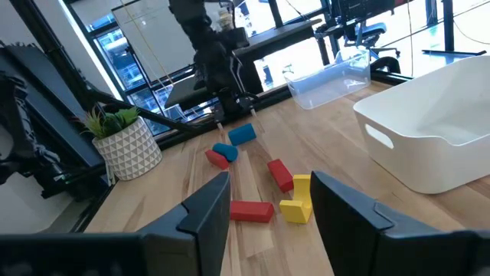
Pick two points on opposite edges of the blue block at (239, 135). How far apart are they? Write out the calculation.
Real size ~ 6.1 cm
Opposite edges: (230, 140), (254, 129)
Size in the image = sqrt((254 - 230)**2 + (140 - 129)**2) = 26 px
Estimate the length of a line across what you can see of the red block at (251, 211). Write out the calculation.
Real size ~ 2.6 cm
Opposite edges: (251, 221), (252, 202)
Size in the image = sqrt((252 - 251)**2 + (221 - 202)**2) = 19 px
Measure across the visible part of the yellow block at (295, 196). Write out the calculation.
Real size ~ 6.4 cm
Opposite edges: (295, 175), (295, 222)
Size in the image = 222 - 175 = 47 px
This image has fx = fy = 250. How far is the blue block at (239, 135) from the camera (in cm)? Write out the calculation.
Distance = focal length * real size / size in the image = 250 * 6.1 / 26 = 58.7 cm
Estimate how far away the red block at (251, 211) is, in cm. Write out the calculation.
Distance = focal length * real size / size in the image = 250 * 2.6 / 19 = 34.2 cm
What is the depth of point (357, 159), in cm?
37.8
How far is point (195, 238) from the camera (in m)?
0.059
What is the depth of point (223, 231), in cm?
8.8
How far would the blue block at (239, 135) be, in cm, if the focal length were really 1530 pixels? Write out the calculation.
Distance = focal length * real size / size in the image = 1530 * 6.1 / 26 = 359.0 cm
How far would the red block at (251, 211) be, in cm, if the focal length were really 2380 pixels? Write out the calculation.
Distance = focal length * real size / size in the image = 2380 * 2.6 / 19 = 325.7 cm
